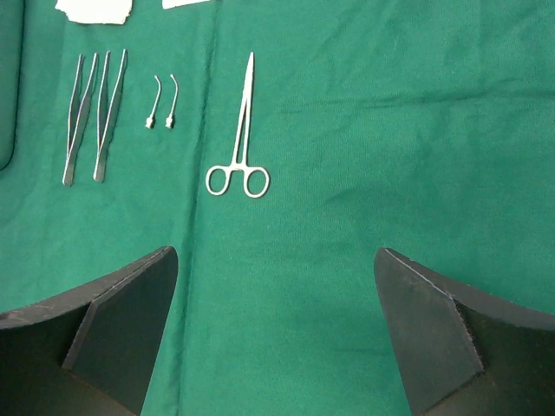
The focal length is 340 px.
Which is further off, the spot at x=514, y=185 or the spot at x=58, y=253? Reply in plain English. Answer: The spot at x=58, y=253.
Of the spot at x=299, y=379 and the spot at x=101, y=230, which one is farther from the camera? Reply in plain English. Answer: The spot at x=101, y=230 lies farther out.
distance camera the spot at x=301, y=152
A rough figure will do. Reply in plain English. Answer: Around 27 cm.
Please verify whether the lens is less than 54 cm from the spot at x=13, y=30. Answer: yes
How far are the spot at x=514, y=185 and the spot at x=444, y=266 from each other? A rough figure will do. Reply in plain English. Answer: The distance is about 7 cm.
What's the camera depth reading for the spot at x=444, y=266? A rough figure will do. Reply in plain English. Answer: Estimated at 23 cm.
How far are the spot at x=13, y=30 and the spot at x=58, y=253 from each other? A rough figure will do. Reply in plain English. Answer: About 26 cm.
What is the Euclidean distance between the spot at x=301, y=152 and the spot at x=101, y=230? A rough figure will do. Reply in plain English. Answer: 21 cm or so.
